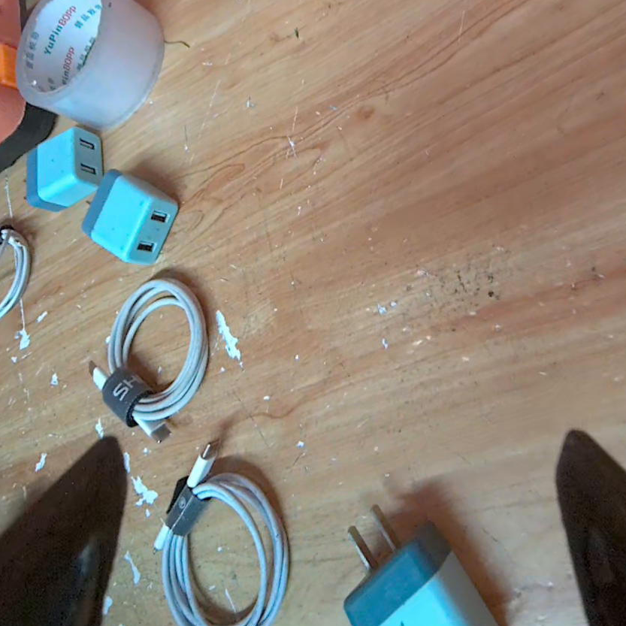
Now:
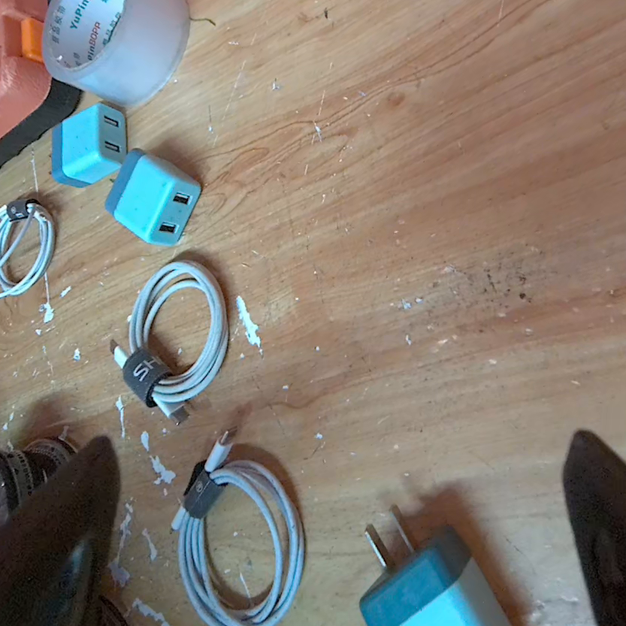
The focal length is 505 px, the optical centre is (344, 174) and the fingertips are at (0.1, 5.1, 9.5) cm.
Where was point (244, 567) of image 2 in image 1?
[229, 581]
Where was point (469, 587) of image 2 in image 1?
[449, 579]
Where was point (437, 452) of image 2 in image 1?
[416, 450]
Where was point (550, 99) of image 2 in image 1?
[509, 107]
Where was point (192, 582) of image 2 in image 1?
[177, 601]
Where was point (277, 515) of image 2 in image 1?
[261, 526]
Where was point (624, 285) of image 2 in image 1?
[584, 278]
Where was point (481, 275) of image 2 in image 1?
[451, 276]
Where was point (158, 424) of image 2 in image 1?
[139, 445]
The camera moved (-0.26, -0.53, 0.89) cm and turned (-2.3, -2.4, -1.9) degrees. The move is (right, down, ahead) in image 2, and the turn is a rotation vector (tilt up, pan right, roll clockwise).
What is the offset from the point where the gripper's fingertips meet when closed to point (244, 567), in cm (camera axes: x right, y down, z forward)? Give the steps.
In image 1: (229, 581)
Lens distortion: small
Corrected for the turn = (229, 581) rotated by (2.3, 2.4, 1.9) degrees = (242, 542)
Disparity in y = 542 - 567 = -25 px
Pixels from centre = 542 - 174 = 368 px
Depth = (focal length * move down - pixels from centre * move ahead) / disparity = (505 * (-0.53) - 368 * 0.89) / (-25) = (-267.65 - 327.52) / (-25) = -595.17 / (-25) = 23.8 cm
Right of the camera ≈ -4.7 cm
Down from the camera ≈ 17.3 cm
Offset = (right, down, depth) - fingertips = (-4.7, 17.3, 23.8) - (0.1, 5.1, 9.5) = (-4.8, 12.2, 14.3) cm
Is that point where the fingertips would close? no
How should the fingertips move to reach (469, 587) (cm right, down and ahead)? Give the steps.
In image 1: (449, 579)
Lens distortion: small
Corrected for the turn = (449, 579) rotated by (2.3, 2.4, 1.9) degrees = (455, 554)
Disparity in y = 554 - 587 = -33 px
Pixels from centre = 554 - 174 = 380 px
Depth = (focal length * move down - pixels from centre * move ahead) / disparity = (505 * (-0.53) - 380 * 0.89) / (-33) = (-267.65 - 338.2) / (-33) = -605.85 / (-33) = 18.4 cm
Right of the camera ≈ 4.6 cm
Down from the camera ≈ 14.1 cm
Offset = (right, down, depth) - fingertips = (4.6, 14.1, 18.4) - (0.1, 5.1, 9.5) = (4.5, 9.0, 8.9) cm
Is that point where the fingertips would close? no
